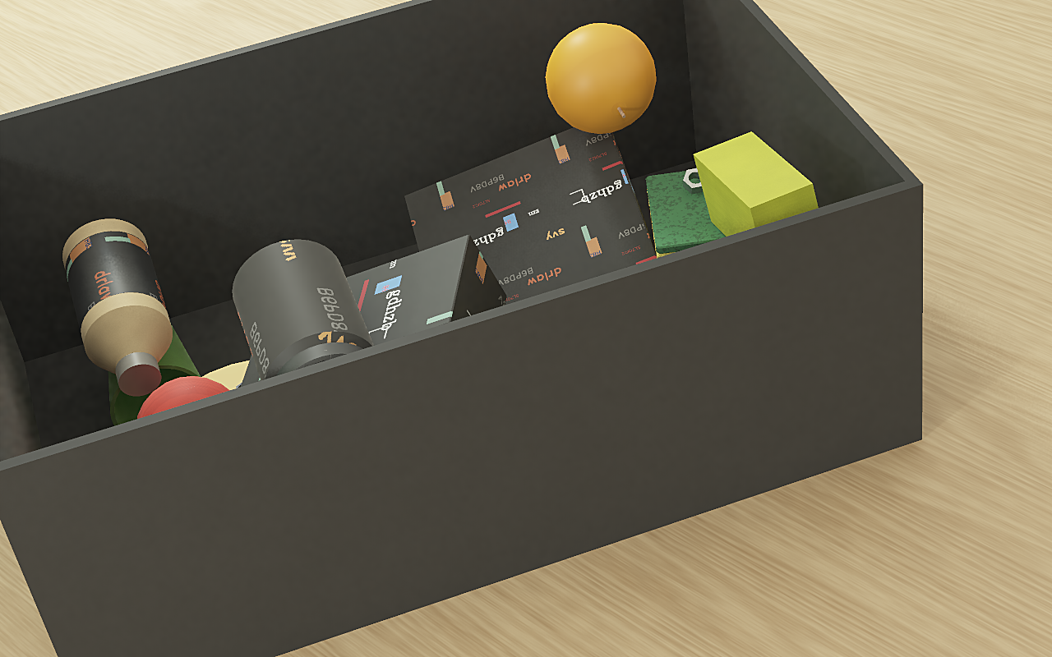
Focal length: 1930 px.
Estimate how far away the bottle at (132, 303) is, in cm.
133.8
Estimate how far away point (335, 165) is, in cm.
153.4
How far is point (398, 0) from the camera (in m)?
1.933
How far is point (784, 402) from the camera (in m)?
1.288
